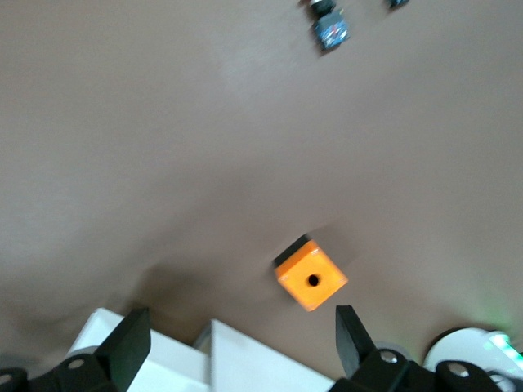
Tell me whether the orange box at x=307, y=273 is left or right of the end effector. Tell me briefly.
Right, no doubt.
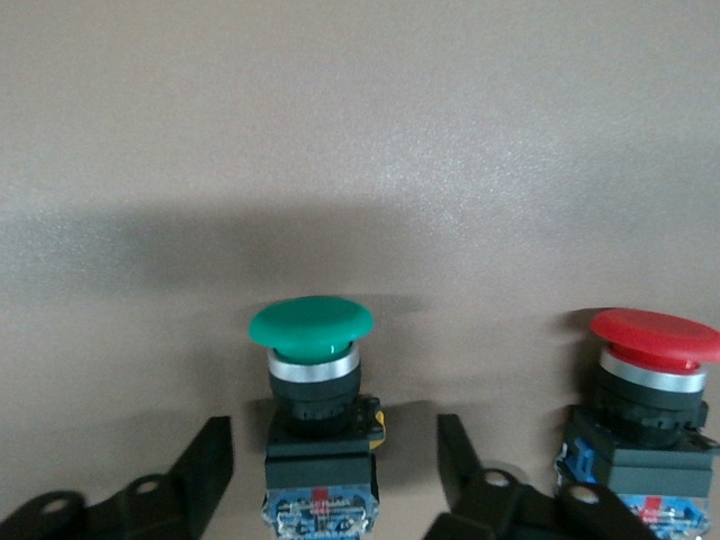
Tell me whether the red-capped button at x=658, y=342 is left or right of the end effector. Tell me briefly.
Right, no doubt.
